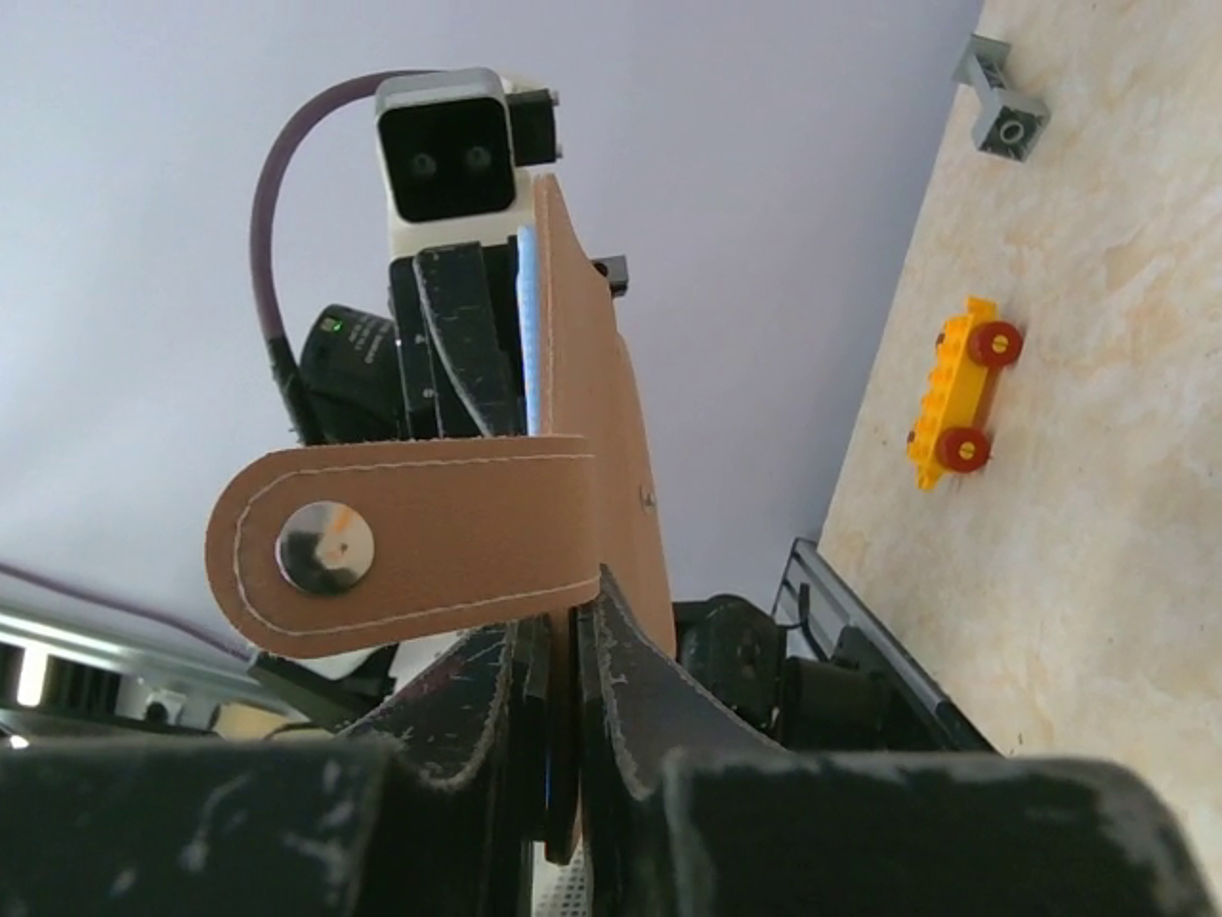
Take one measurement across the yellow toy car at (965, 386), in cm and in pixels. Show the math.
Actual size ≈ 11.2 cm
Opposite edges: (937, 482), (991, 303)
Size in the image = sqrt((991 - 937)^2 + (482 - 303)^2) = 187 px
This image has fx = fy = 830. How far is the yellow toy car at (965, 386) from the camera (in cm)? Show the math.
Depth = focal length * actual size / size in the image = 830 * 11.2 / 187 = 49.7 cm
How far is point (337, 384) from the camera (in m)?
0.34
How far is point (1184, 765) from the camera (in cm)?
28.8
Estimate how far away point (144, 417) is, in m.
0.81
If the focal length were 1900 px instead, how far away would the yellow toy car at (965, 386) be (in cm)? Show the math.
Depth = focal length * actual size / size in the image = 1900 * 11.2 / 187 = 113.8 cm
